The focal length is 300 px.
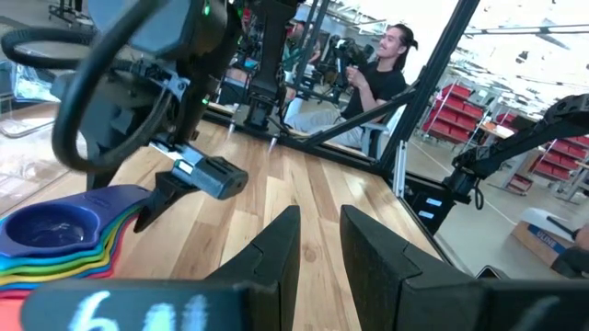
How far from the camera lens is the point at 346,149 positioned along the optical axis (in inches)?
33.32

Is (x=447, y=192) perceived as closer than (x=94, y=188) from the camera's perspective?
No

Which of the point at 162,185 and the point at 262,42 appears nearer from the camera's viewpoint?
the point at 162,185

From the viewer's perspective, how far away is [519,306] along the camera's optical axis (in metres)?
0.036

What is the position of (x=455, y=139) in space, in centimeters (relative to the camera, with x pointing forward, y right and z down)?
(442.4, 236.4, -43.3)

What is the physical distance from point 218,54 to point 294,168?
16.56 inches

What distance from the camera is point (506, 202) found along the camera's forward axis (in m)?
4.391

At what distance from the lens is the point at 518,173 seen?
4420 mm

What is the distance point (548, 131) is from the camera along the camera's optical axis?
0.612 m

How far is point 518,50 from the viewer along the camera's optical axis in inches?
156.10

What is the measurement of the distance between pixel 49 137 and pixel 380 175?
70.2 cm

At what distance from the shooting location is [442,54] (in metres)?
0.674

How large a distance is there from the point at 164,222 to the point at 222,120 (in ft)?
1.423

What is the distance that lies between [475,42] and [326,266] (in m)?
4.836

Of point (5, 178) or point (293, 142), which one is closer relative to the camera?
point (5, 178)

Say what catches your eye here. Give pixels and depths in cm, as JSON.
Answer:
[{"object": "blue cup", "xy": [46, 225], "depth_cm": 21.0}]

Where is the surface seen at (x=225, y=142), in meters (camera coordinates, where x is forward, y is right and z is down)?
(0.643, -0.152, -0.055)

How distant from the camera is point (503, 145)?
708mm
